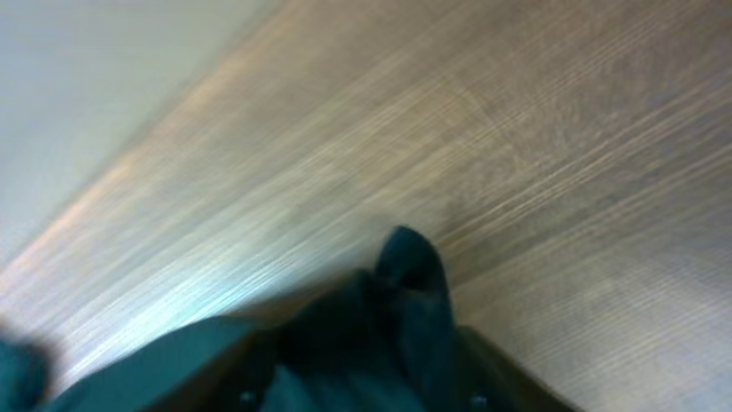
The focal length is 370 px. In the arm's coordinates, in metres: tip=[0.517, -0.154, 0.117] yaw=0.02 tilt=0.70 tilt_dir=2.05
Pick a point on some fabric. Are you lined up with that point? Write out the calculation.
Fabric: at (372, 353)
Going straight down, the gripper lands at: (438, 306)
Error right in the picture ≈ -0.039 m
Error up in the picture ≈ -0.027 m
Picture right, in the arm's axes = (cos(yaw), sin(yaw)) = (cos(0.02), sin(0.02)) = (1.000, 0.020)
Picture up, in the arm's axes = (-sin(yaw), cos(yaw)) = (-0.020, 1.000)
Move = error right × picture right + error up × picture up = -0.039 × (1.000, 0.020) + (-0.027) × (-0.020, 1.000) = (-0.038, -0.028) m
Goal = tip + move = (0.517, -0.154) + (-0.038, -0.028) = (0.479, -0.182) m
Length of the move = √((-0.038)² + (-0.028)²) = 0.047 m
Lined up (within 0.02 m)? 0.047 ≥ 0.02, so no
